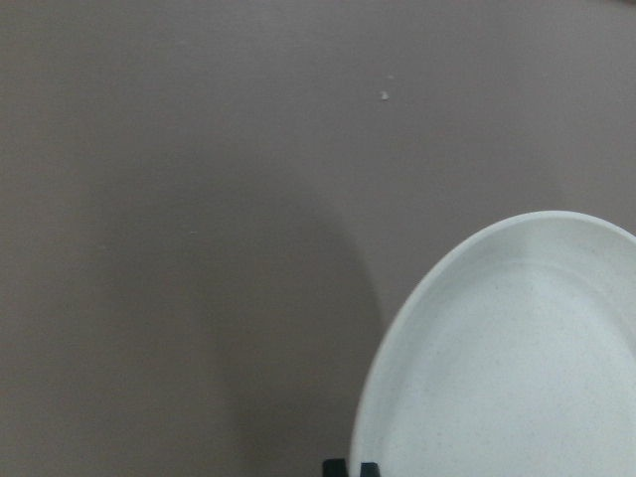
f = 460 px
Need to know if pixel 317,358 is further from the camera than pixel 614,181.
no
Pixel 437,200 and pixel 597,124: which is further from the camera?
pixel 597,124
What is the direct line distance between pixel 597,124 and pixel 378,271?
30.0cm
